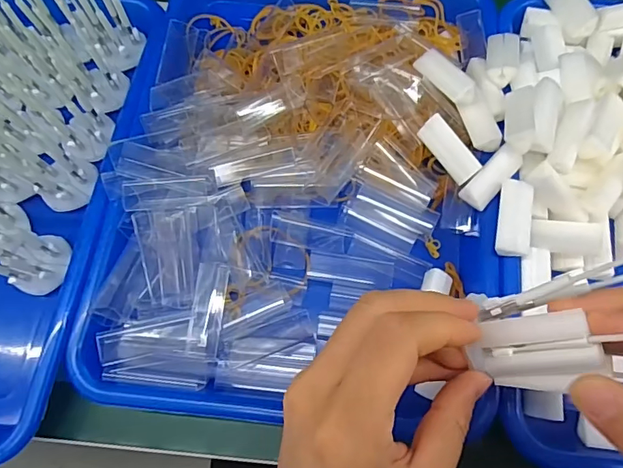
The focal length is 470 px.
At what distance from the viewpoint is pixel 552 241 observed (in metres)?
0.286

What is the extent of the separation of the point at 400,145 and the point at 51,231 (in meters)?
0.246

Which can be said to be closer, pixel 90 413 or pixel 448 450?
pixel 448 450

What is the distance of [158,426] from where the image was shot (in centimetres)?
29.3

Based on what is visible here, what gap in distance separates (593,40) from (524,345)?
0.901 ft

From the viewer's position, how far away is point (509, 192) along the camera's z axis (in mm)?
281

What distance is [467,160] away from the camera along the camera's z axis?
29.3 centimetres

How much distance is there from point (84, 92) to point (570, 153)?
0.329 m

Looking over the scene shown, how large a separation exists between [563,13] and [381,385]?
31.9cm

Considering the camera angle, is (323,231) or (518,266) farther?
(323,231)

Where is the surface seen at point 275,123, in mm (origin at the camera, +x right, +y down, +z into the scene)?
(-25, -80, 340)

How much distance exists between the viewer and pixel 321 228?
317 mm

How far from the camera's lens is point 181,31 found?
35.4 cm

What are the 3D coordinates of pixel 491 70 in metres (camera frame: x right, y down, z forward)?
(0.118, -0.107, 0.303)

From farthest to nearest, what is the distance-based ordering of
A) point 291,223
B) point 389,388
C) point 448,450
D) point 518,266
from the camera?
point 291,223
point 518,266
point 448,450
point 389,388

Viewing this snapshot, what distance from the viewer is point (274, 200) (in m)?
0.317

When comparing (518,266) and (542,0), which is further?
(542,0)

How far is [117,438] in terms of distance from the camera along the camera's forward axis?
28.8 cm

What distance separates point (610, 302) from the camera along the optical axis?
173mm

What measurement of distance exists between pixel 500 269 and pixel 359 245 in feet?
0.296

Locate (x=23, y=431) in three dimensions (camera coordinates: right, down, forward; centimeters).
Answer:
(-15.7, 10.8, 26.5)

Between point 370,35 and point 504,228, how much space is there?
0.556 feet

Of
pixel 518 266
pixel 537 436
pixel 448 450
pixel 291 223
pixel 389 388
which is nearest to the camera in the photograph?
pixel 389 388
